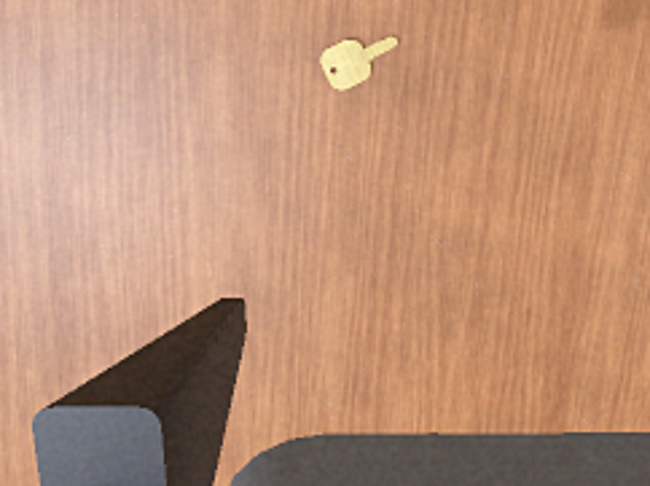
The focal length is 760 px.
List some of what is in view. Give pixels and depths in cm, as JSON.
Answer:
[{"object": "key", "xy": [353, 60], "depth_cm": 40.0}]

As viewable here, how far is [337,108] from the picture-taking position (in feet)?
1.35

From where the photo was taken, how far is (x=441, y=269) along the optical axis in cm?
44.3

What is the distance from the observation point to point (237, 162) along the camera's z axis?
16.74 inches

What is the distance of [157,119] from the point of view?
41.8 cm

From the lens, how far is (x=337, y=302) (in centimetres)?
45.2

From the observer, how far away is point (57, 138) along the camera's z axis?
424mm

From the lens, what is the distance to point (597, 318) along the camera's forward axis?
450 millimetres

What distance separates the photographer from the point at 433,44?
0.40m
